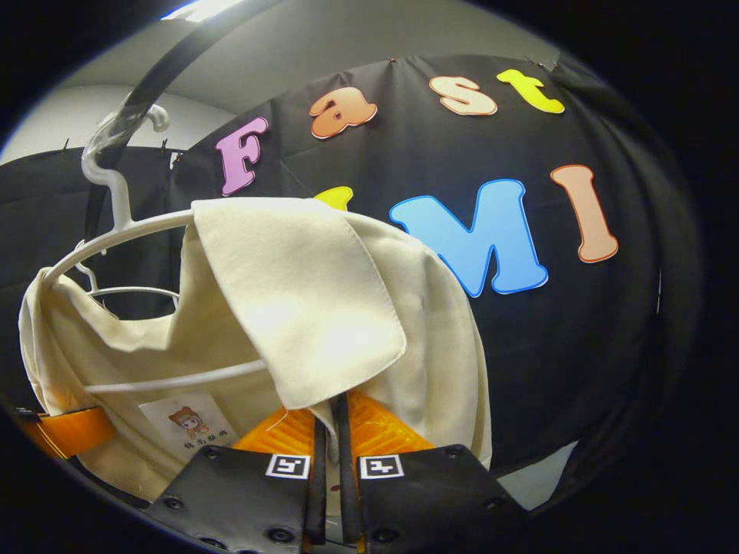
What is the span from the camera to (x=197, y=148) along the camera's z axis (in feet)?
2.348

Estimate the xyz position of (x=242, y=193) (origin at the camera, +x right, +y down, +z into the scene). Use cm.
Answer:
(-41.8, -32.8, 71.1)

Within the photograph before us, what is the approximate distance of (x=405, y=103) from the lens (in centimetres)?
54.4

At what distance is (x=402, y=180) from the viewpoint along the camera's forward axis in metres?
0.575

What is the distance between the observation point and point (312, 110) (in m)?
0.620

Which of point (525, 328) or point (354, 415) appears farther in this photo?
point (525, 328)

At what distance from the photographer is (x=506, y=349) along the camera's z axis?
21.94 inches

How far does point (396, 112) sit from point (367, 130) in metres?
0.110

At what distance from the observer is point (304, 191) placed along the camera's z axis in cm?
65.2

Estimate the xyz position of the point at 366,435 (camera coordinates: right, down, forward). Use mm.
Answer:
(1, 76, 85)

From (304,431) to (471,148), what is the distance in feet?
2.259

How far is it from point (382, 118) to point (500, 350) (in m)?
0.781

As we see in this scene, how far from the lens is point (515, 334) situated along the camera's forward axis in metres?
0.547

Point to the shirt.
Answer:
(299, 308)

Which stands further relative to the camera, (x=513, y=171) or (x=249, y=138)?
(x=249, y=138)

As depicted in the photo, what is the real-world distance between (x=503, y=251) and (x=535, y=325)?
0.236 m

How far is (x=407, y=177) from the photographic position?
1.873ft

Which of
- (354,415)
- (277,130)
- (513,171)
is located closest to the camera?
(354,415)
